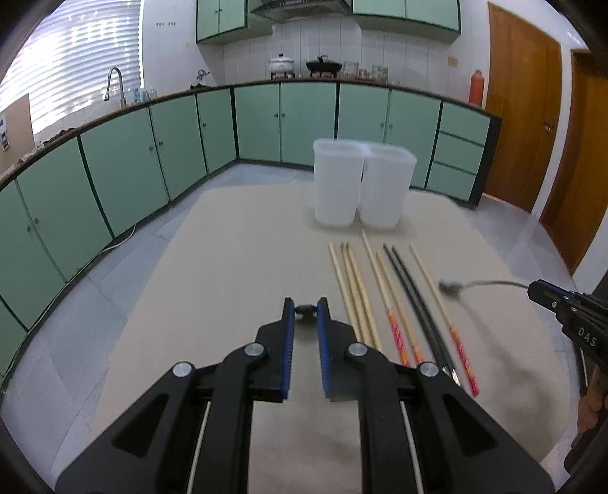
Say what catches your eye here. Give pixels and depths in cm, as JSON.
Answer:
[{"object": "spoon", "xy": [452, 285], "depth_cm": 26.5}, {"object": "black utensil", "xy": [306, 310], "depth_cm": 18.4}, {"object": "beige table", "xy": [227, 247], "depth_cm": 32.7}]

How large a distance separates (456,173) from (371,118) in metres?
0.735

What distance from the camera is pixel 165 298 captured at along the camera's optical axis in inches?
9.86

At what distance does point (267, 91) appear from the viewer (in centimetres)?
155.4

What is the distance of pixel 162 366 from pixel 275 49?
263.5 cm

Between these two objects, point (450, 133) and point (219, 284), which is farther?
point (450, 133)

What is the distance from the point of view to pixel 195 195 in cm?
157.6

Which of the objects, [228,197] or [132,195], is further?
[132,195]

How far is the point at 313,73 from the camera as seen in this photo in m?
1.554

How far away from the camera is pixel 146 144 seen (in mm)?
1081

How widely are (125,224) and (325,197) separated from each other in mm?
1402

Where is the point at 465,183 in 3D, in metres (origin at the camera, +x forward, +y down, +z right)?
(1.389, -0.490, 1.191)

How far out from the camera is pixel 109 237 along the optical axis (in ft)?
3.408

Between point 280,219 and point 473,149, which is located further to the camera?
point 473,149

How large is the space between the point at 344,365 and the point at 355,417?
0.449ft

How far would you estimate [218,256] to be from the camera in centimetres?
31.3

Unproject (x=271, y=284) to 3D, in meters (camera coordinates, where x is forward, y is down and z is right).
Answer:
(0.276, 0.042, -0.041)

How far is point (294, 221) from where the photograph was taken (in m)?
0.378
